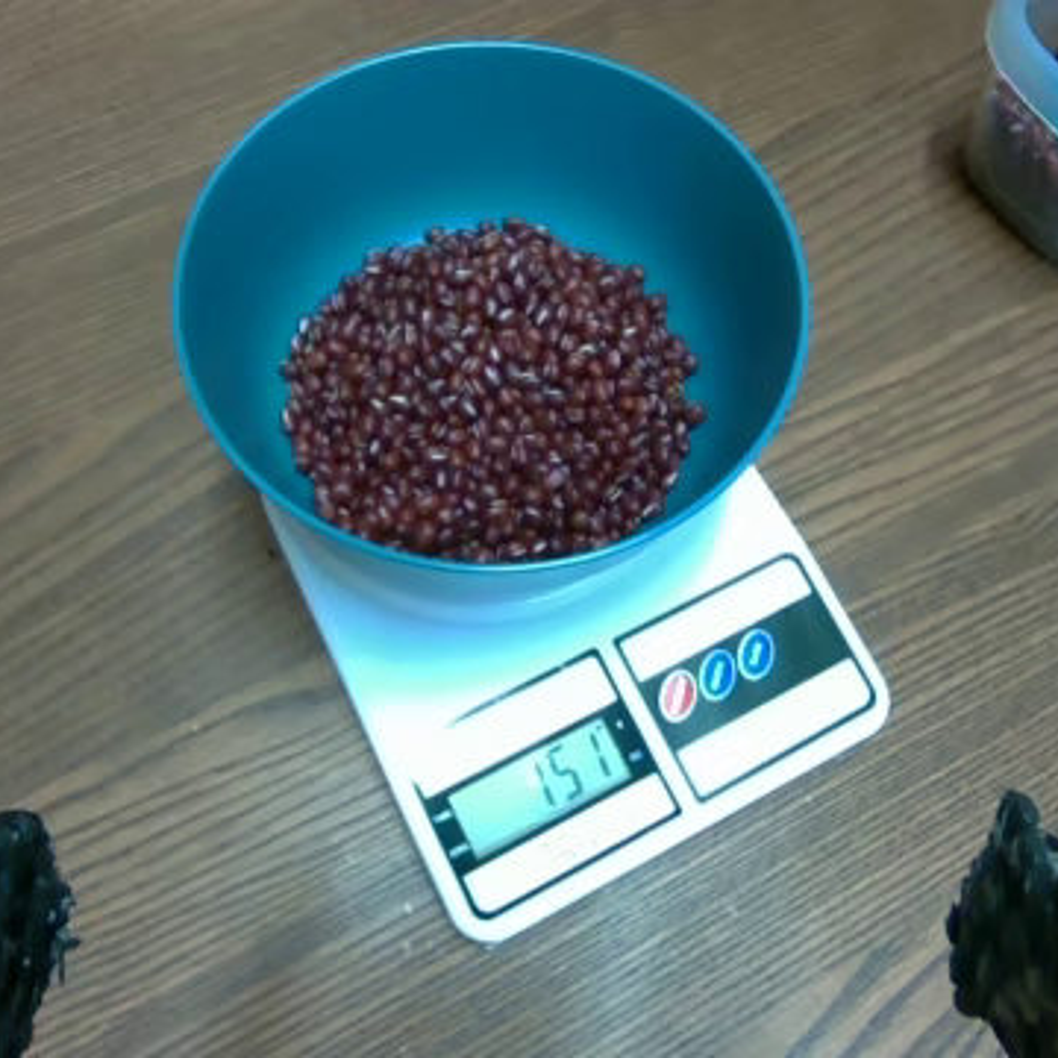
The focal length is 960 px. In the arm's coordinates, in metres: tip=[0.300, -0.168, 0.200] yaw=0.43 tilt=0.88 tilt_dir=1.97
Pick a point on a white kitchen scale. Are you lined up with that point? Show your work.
White kitchen scale: at (595, 715)
Where the gripper would land if lowered vertically: (495, 929)
Offset right in the image ≈ 0.029 m
Offset up in the image ≈ 0.060 m
Image right, in the arm's axes = (cos(yaw), sin(yaw)) = (cos(0.43), sin(0.43)) = (0.909, 0.417)
Image up, in the arm's axes = (-sin(yaw), cos(yaw)) = (-0.417, 0.909)
Move = offset right · image right + offset up · image up = 0.029 · (0.909, 0.417) + 0.060 · (-0.417, 0.909) = (0.001, 0.067) m
New position = tip + move = (0.300, -0.168) + (0.001, 0.067) = (0.301, -0.101) m
Length of the move = √(0.001² + 0.067²) = 0.067 m
Lined up (within 0.02 m)? 0.067 ≥ 0.02, so no
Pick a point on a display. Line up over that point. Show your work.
Display: at (574, 768)
Where the gripper would land if lowered vertically: (495, 929)
Offset right in the image ≈ 0.022 m
Offset up in the image ≈ 0.045 m
Image right, in the arm's axes = (cos(yaw), sin(yaw)) = (cos(0.43), sin(0.43)) = (0.909, 0.417)
Image up, in the arm's axes = (-sin(yaw), cos(yaw)) = (-0.417, 0.909)
Move = offset right · image right + offset up · image up = 0.022 · (0.909, 0.417) + 0.045 · (-0.417, 0.909) = (0.001, 0.050) m
New position = tip + move = (0.300, -0.168) + (0.001, 0.050) = (0.301, -0.118) m
Length of the move = √(0.001² + 0.050²) = 0.050 m
Lined up to begin with (within 0.02 m)? 0.050 ≥ 0.02, so no
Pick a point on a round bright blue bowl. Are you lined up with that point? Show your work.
Round bright blue bowl: at (483, 130)
Where the gripper would land if lowered vertically: (495, 929)
Offset right in the image ≈ -0.012 m
Offset up in the image ≈ 0.231 m
Image right, in the arm's axes = (cos(yaw), sin(yaw)) = (cos(0.43), sin(0.43)) = (0.909, 0.417)
Image up, in the arm's axes = (-sin(yaw), cos(yaw)) = (-0.417, 0.909)
Move = offset right · image right + offset up · image up = -0.012 · (0.909, 0.417) + 0.231 · (-0.417, 0.909) = (-0.107, 0.205) m
New position = tip + move = (0.300, -0.168) + (-0.107, 0.205) = (0.193, 0.037) m
Length of the move = √((-0.107)² + 0.205²) = 0.231 m
Lined up (within 0.02 m)? 0.231 ≥ 0.02, so no
